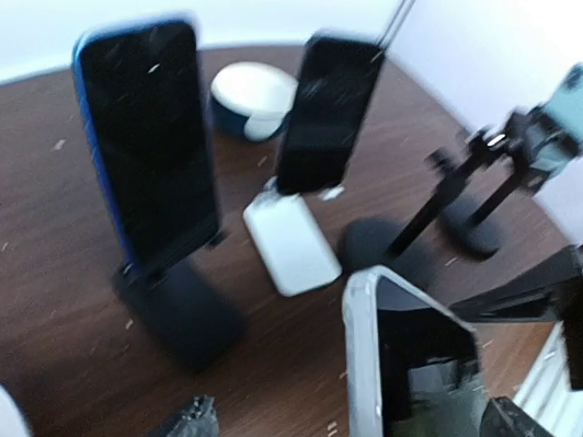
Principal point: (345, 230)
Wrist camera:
Prompt: From the spot where the gripper fingertips meet, where is the dark phone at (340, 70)? I want three numbers in cm, along the camera axes x forward, y right, z down.
Response: (16.2, -0.5, -17.1)

